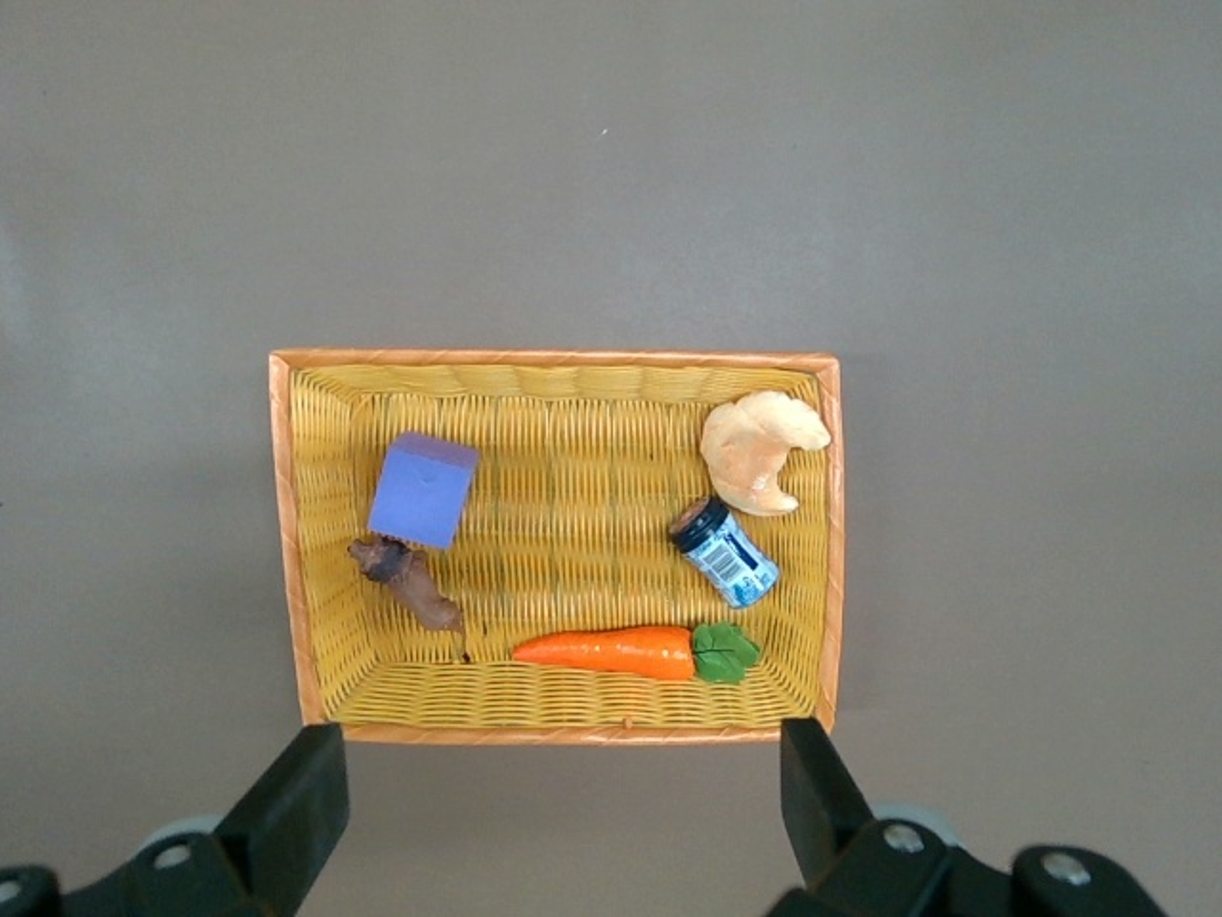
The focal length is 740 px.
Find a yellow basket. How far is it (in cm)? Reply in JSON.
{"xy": [587, 438], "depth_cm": 57.3}
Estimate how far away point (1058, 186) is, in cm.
56.0
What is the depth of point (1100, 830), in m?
0.630
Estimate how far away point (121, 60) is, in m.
0.536
